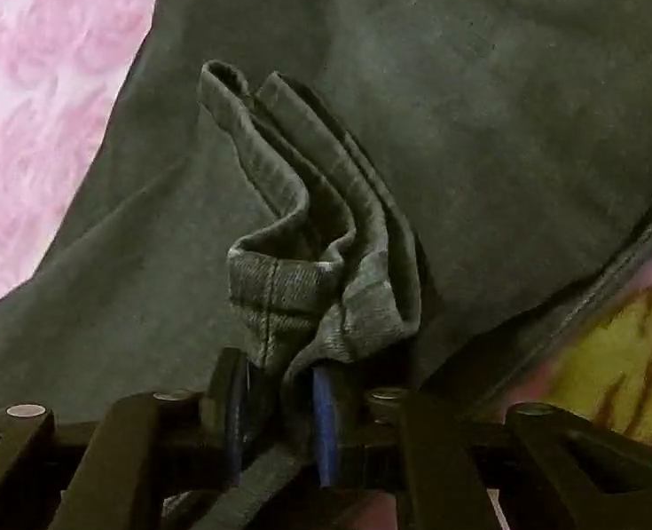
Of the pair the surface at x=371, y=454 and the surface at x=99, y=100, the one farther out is the surface at x=99, y=100.
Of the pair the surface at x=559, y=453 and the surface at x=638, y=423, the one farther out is the surface at x=638, y=423.
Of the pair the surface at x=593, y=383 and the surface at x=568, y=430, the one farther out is the surface at x=593, y=383.
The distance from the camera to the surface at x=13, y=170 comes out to 39.6 cm.
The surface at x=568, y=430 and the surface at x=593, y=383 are 8.4 cm apart.
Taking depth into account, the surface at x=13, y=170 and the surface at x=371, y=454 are 38.2 cm apart.
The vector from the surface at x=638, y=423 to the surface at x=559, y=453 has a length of 9.2 cm.
